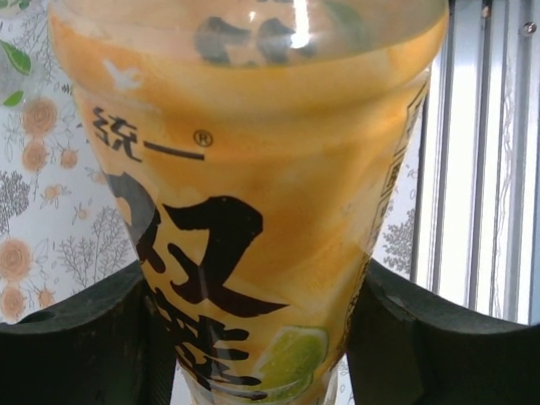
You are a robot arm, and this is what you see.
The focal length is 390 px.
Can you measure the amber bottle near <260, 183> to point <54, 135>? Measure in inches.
I get 15.9 inches.
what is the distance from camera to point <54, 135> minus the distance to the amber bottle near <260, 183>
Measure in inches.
About 13.1 inches.
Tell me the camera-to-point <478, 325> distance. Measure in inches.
The depth is 2.8 inches.
